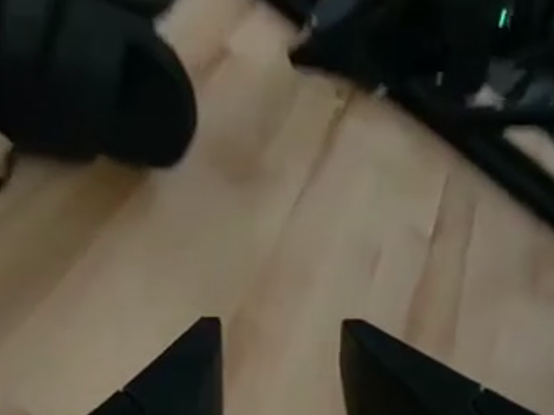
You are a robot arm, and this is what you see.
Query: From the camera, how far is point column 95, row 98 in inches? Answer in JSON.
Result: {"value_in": 13.5}
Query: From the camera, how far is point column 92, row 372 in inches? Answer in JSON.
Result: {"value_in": 12.7}
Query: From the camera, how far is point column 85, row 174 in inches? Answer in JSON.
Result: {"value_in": 15.7}
